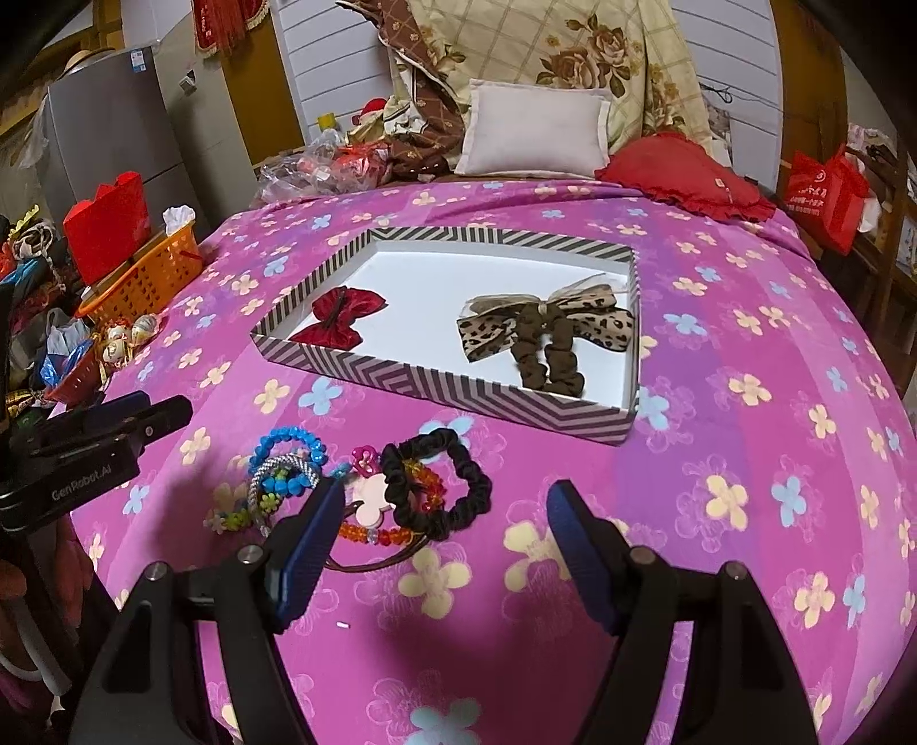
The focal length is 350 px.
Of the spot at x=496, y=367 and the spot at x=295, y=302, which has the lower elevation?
spot at x=496, y=367
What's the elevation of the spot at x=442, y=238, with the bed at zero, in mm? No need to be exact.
22
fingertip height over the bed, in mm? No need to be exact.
69
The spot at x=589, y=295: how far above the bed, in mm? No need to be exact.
36
